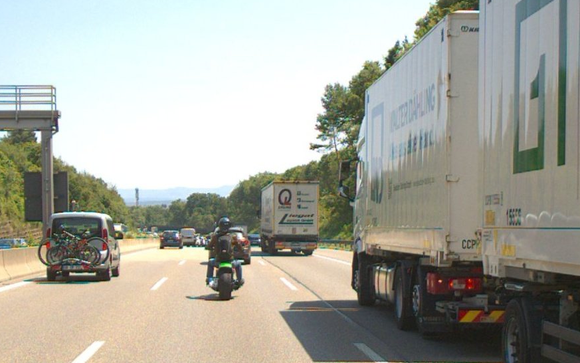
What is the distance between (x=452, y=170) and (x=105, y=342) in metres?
4.97

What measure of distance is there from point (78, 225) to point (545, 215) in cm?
2051

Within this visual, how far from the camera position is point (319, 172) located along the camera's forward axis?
59.4 metres

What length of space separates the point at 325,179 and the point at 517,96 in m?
49.0

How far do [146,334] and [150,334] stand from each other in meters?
0.07

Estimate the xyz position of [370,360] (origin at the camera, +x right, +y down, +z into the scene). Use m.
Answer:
(0.93, 1.98, 12.44)

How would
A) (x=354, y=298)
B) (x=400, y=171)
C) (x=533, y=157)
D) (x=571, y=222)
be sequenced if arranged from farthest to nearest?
(x=354, y=298) > (x=400, y=171) > (x=533, y=157) > (x=571, y=222)

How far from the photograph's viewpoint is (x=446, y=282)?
13290 mm

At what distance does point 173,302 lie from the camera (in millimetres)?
21342

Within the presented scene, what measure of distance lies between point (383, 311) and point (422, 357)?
6776 mm

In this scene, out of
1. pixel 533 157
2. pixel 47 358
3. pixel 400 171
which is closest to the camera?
pixel 533 157

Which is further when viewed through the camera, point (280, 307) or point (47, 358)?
point (280, 307)

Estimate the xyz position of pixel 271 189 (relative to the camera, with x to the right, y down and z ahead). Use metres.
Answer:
(-1.05, 0.42, 59.08)

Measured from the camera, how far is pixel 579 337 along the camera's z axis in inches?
339

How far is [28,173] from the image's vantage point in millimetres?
44298

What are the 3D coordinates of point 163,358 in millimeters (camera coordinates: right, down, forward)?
(-1464, 1951, 12336)

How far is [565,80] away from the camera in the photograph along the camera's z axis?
28.9 feet

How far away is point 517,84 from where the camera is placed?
1020 cm

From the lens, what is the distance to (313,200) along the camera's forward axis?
59251 mm

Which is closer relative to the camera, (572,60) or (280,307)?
(572,60)

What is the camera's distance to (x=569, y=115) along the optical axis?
345 inches

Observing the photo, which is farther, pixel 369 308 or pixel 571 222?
pixel 369 308

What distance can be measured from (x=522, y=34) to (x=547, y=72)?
93 centimetres
